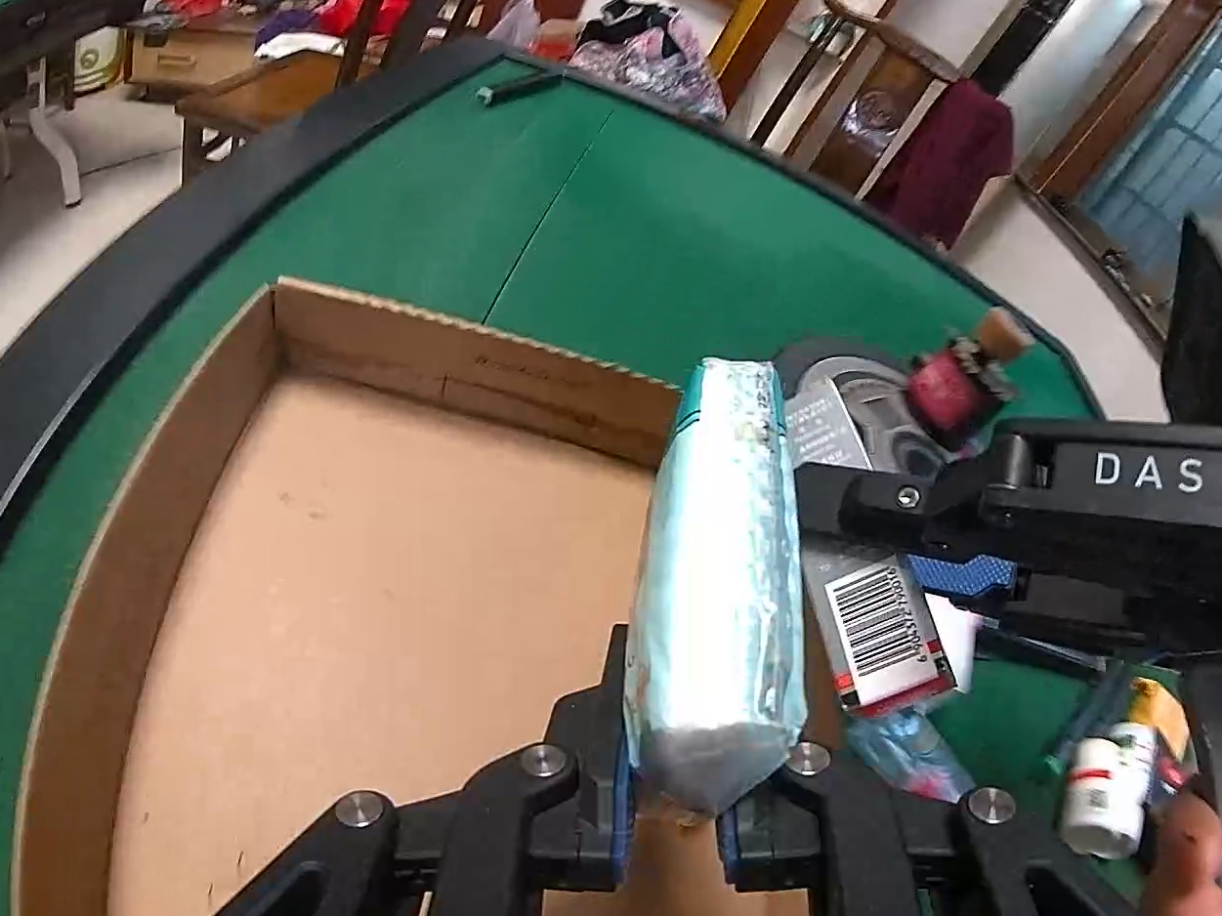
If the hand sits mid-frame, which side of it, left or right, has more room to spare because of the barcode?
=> Left.
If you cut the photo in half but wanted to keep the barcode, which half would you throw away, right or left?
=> Left.
